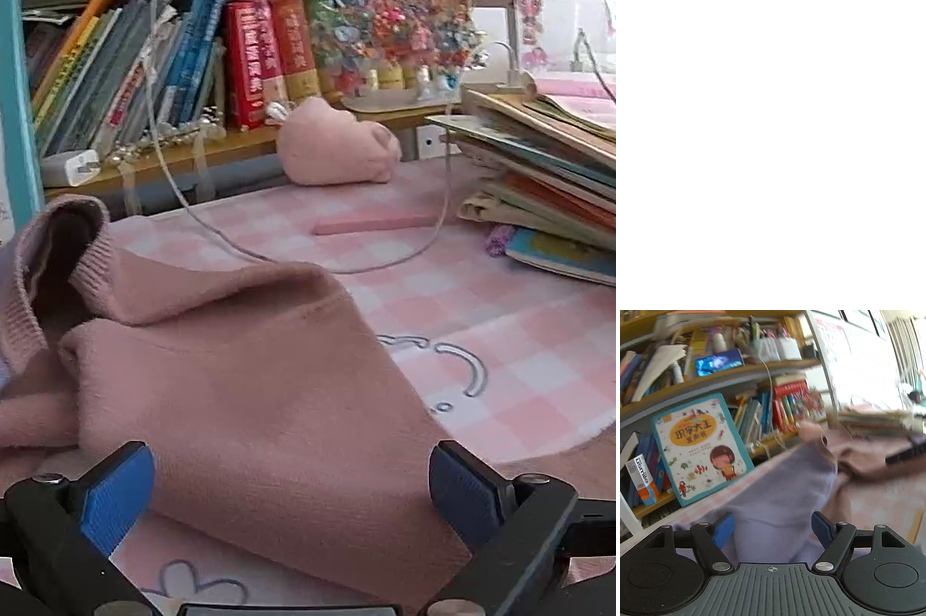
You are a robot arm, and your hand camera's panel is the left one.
[request] Check the photo: how much farther is the bookshelf at pixel (156, 62) than the pink checked tablecloth at pixel (573, 357) in millimetres?
[reply] ~281 millimetres
[request] depth from camera for point (215, 239)
Report lengths in millimetres.
[reply] ~428 millimetres
[request] Along the viewing direction, how far away is point (280, 165) in millimetres?
[reply] ~549 millimetres
[request] How far does point (441, 484) lie from the point of view of this shot in millimetres?
[reply] ~123 millimetres
[request] Distance of the pink plush at pixel (338, 144) from the lens in millimetres?
[reply] ~485 millimetres
